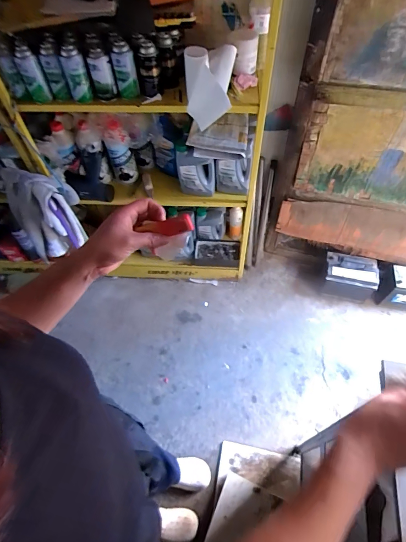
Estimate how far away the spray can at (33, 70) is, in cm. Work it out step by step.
Opposite edges: (16, 37), (45, 103)
Real size ≈ 20.9 cm
Apparent size = √((45 - 16)² + (103 - 37)²) = 72 px
Focal length ≈ 320 px
Distance from the camera = focal length × real size / apparent size = 320 × 20.9 / 72 = 92.9 cm
